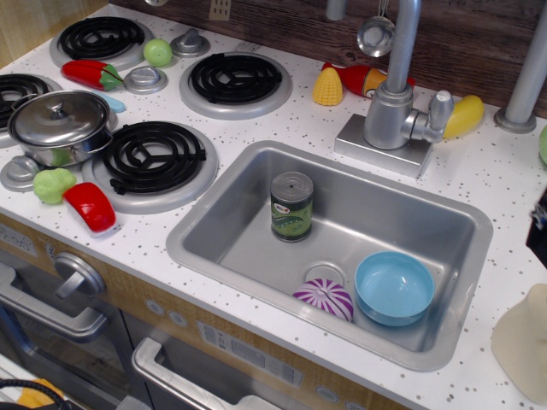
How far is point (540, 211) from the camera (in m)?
0.250
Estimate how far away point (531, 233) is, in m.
0.280
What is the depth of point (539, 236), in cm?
28.1
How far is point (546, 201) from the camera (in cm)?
25.2
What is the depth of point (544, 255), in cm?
28.0
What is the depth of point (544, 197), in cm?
25.9
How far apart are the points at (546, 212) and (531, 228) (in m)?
0.033
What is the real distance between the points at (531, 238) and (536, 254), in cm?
1.0
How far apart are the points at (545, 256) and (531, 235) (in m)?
0.014
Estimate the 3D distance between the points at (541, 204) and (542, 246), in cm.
4.2
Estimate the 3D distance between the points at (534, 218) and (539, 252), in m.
0.038
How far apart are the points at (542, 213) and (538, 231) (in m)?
0.034
